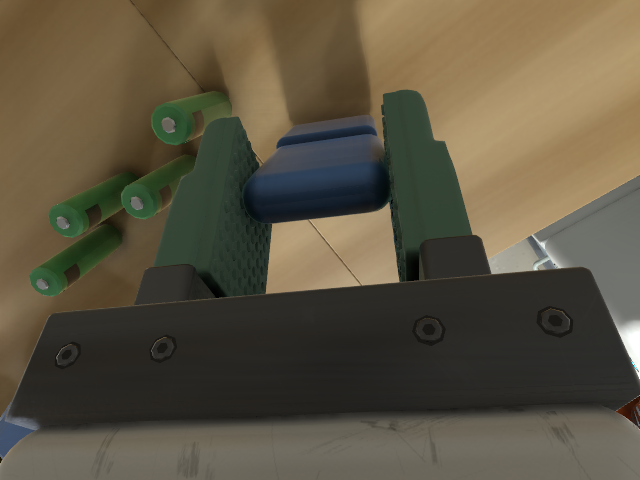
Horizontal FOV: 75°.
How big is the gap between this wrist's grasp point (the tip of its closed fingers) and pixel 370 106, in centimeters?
6.0

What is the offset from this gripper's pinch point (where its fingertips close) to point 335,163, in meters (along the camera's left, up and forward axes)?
(-0.004, -0.007, -0.022)

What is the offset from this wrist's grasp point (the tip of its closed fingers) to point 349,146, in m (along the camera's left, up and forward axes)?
(-0.009, 0.002, -0.005)

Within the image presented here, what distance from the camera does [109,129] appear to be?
0.19 metres

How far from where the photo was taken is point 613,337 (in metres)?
0.06

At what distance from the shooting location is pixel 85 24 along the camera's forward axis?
0.17 metres

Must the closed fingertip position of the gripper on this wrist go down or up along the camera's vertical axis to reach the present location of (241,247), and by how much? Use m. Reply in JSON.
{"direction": "down", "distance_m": 0.028}

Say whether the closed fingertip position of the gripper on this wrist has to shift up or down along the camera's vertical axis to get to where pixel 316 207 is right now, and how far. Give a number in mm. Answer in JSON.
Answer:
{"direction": "down", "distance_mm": 18}

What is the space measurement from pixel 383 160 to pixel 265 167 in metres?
0.03

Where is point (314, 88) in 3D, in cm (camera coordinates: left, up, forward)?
(0.2, 6.4, 17.5)

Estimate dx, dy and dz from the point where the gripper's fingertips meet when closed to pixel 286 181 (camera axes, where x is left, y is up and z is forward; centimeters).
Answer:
(0.9, -1.2, -2.4)

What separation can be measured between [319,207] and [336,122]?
0.210 ft

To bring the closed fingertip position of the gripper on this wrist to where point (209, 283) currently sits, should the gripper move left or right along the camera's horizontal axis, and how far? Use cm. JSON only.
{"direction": "left", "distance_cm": 2.4}

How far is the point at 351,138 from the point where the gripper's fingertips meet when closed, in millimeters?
14

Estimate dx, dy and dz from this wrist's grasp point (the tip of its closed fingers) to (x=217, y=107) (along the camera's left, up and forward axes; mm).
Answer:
(41, 26, 34)

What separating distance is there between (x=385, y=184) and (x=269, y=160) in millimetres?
40

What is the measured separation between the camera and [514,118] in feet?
0.56

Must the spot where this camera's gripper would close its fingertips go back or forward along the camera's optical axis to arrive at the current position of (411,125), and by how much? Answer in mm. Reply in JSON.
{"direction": "back", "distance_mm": 29}

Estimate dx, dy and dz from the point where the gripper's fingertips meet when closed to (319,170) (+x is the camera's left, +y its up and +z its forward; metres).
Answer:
(0.000, -0.009, -0.024)

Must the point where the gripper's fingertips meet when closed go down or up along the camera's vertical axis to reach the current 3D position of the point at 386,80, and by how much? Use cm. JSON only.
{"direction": "up", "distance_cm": 3.9}
